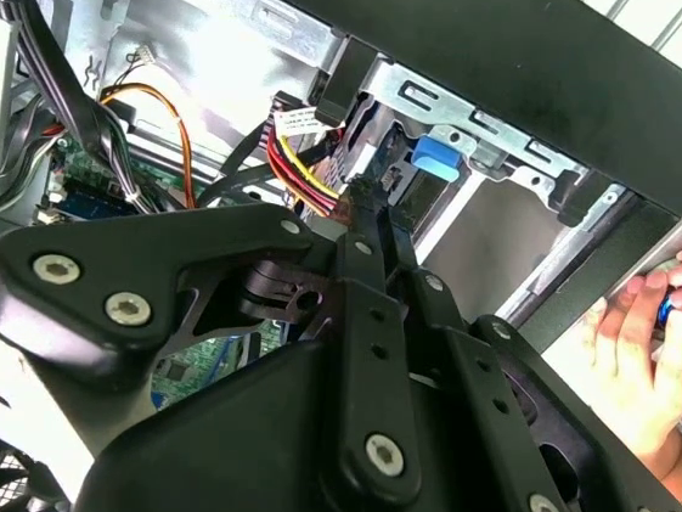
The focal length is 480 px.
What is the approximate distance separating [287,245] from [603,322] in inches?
15.43

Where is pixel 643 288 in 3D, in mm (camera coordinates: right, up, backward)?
(245, -27, -392)

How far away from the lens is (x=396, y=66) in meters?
0.139

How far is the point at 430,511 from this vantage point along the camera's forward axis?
67 mm

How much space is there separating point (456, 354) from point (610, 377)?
0.398 metres

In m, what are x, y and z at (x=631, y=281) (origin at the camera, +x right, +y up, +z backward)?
(0.243, -0.021, -0.404)

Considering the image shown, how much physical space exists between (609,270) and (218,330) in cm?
14.7

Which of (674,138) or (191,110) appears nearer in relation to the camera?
(674,138)

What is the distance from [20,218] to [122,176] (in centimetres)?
15.8

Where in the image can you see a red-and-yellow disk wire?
[308,173]

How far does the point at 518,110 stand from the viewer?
0.471 feet

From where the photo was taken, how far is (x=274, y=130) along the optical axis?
0.168m

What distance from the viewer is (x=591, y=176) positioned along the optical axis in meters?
0.163

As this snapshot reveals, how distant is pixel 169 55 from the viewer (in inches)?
11.48

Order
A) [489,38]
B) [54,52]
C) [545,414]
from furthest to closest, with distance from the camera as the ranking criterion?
[54,52] > [489,38] > [545,414]

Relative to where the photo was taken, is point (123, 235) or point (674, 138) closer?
point (123, 235)

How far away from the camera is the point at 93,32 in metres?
0.229

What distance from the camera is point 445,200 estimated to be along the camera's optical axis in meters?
0.183
